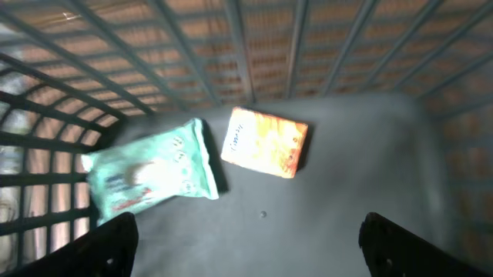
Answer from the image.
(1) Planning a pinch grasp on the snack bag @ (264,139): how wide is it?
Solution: 2.8 inches
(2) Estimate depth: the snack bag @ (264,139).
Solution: 9.4 inches
